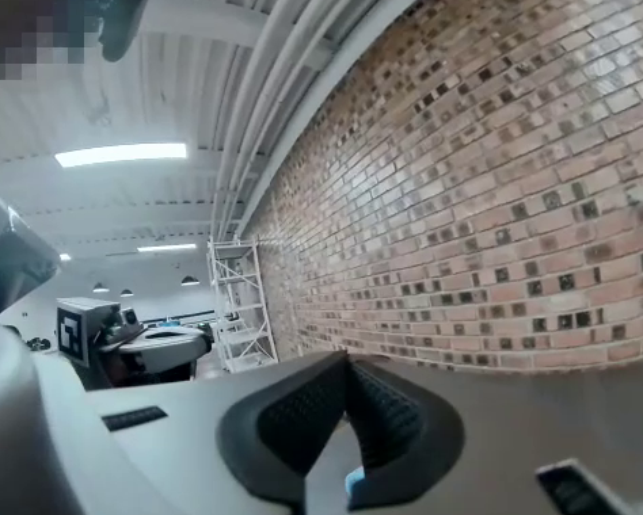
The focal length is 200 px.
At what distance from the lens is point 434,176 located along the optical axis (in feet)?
2.31

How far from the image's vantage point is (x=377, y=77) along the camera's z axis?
877 millimetres

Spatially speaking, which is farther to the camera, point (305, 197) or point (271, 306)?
point (271, 306)

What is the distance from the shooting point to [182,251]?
12.523 ft

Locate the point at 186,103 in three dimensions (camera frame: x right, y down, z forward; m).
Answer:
(-1.370, -1.479, 1.531)

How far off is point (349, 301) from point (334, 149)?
3.322 ft

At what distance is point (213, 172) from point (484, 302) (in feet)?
10.21

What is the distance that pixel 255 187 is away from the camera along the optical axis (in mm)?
2957

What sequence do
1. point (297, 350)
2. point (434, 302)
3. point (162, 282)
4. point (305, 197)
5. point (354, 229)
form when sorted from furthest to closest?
point (162, 282), point (297, 350), point (305, 197), point (354, 229), point (434, 302)

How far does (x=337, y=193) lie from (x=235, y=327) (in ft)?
10.05

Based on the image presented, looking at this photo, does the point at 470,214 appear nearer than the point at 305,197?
Yes

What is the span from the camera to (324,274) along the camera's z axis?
146.3 centimetres

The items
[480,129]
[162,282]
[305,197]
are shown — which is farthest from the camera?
[162,282]

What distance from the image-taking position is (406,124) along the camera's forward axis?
0.78 metres

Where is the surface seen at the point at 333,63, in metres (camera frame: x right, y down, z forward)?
(0.047, -1.446, 1.152)

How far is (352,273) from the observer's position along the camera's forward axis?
1.20 meters

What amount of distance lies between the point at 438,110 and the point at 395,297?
33.80 inches

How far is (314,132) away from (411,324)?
155.0cm

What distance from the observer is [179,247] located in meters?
3.75

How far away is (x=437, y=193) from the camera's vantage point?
0.70 metres

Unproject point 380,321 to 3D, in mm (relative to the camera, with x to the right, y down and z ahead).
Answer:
(304, 341, 1012)

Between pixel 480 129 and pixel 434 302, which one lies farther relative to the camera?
pixel 434 302

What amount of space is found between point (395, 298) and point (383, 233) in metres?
0.33
